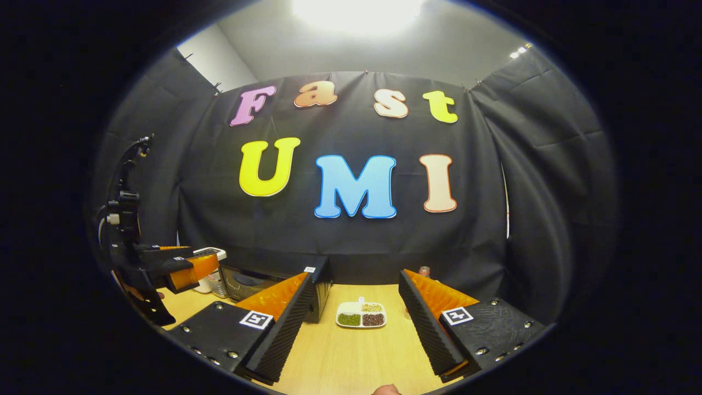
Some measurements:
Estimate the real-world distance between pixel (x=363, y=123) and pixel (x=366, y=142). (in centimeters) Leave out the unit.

11.6

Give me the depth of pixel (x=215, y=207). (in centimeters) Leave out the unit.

70.6

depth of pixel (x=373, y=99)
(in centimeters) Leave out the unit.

73.1

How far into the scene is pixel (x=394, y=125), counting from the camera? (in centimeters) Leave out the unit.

71.7

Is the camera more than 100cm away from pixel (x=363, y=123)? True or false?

false

